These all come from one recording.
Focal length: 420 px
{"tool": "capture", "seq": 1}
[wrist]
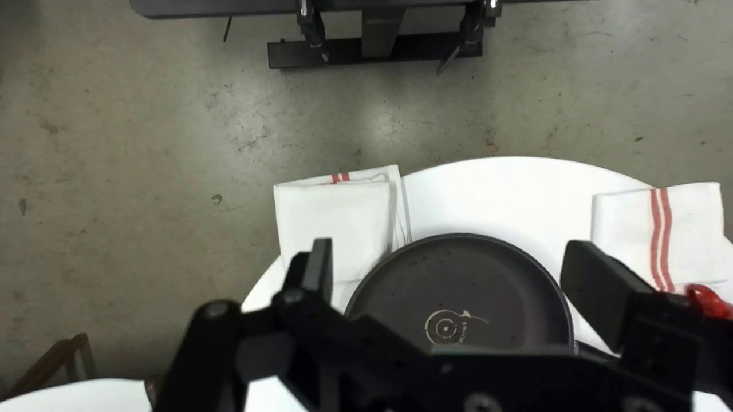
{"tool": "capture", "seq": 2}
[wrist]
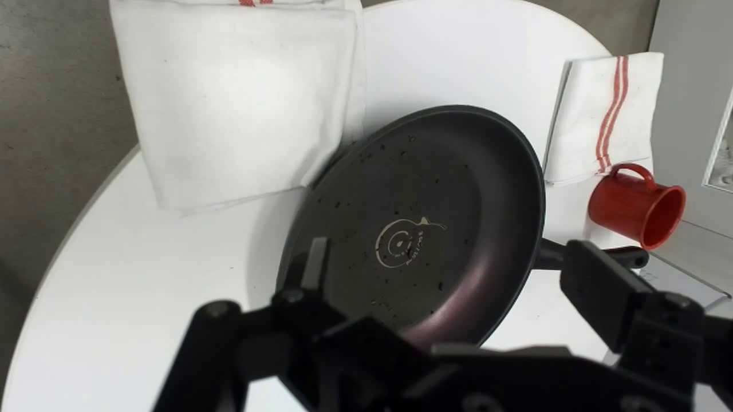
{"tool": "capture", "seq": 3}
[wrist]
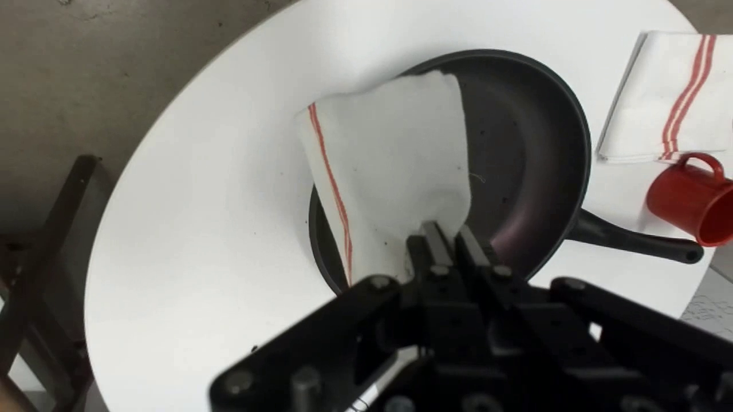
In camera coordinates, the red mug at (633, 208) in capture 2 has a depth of 0.55 m.
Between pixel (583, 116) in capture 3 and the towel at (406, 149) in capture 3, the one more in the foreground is the towel at (406, 149) in capture 3.
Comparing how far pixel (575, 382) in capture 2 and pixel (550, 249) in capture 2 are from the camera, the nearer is pixel (575, 382) in capture 2.
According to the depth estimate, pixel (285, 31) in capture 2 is 0.29 m from the camera.
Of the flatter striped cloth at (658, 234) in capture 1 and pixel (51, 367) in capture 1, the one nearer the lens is the flatter striped cloth at (658, 234) in capture 1.
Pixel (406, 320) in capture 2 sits 0.49 m from the camera.
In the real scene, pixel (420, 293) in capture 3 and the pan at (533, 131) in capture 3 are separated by 0.40 m, point to point.
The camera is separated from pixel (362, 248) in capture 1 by 0.58 m.
